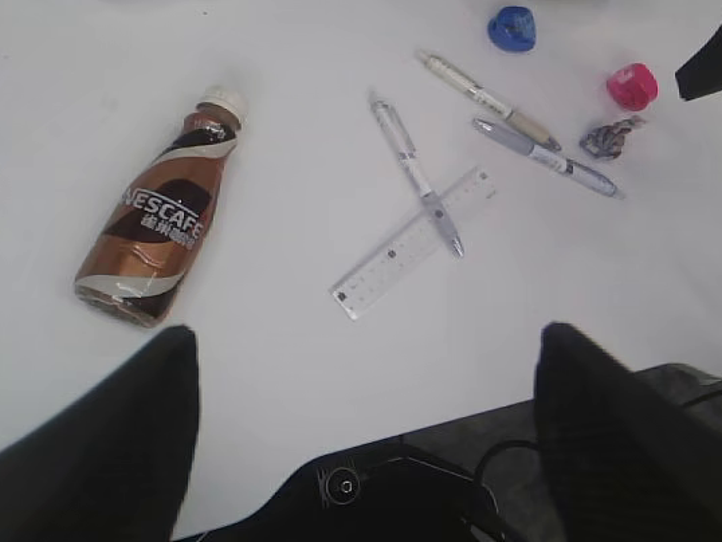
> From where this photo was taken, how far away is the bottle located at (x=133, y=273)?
15.0 inches.
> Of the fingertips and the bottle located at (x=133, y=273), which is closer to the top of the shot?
The bottle located at (x=133, y=273).
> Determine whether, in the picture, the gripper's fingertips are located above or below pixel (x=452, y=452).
Above.
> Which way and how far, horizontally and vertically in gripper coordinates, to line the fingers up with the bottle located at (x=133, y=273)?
Left by 5.2 inches; down by 4.1 inches.
